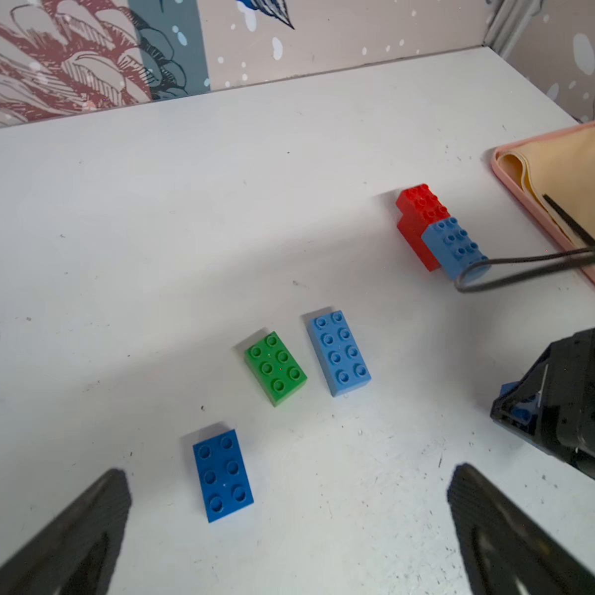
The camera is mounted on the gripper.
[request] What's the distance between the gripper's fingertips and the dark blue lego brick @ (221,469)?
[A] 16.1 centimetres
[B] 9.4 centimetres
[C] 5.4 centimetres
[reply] A
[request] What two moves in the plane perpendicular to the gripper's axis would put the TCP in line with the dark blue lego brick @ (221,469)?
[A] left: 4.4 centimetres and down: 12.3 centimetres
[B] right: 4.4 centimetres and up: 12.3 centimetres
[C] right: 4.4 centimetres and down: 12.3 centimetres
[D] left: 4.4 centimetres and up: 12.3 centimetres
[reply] A
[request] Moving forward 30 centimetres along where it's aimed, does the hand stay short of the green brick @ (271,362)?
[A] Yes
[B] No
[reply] B
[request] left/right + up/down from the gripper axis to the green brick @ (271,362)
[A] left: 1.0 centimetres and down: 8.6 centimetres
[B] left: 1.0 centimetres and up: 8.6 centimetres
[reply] A
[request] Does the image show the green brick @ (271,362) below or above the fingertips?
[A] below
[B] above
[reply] B
